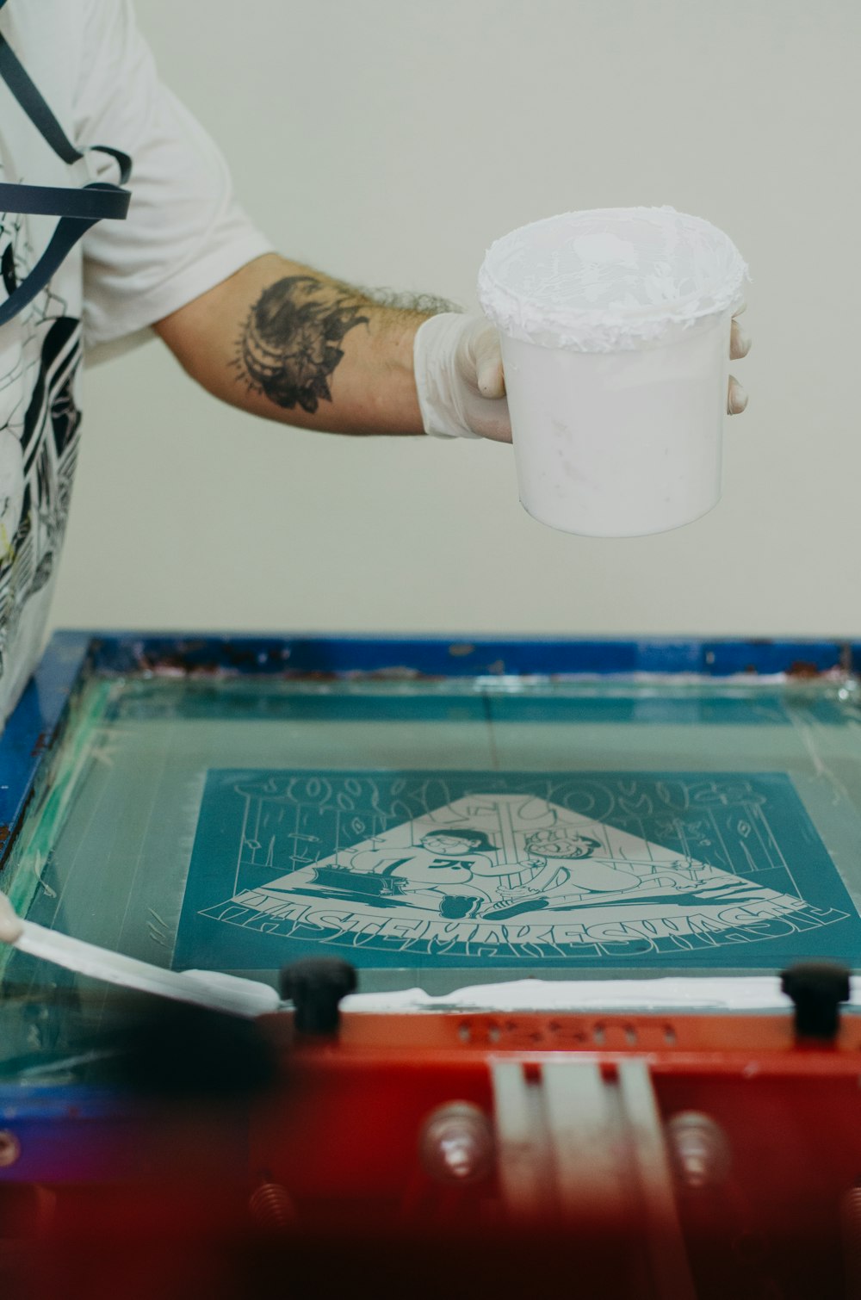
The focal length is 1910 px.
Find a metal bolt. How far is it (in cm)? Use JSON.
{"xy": [456, 1143], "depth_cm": 88.7}
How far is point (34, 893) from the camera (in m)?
1.057
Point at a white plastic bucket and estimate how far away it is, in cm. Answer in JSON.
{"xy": [616, 364], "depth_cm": 97.3}
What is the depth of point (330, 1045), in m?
0.902
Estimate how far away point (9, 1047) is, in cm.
92.8
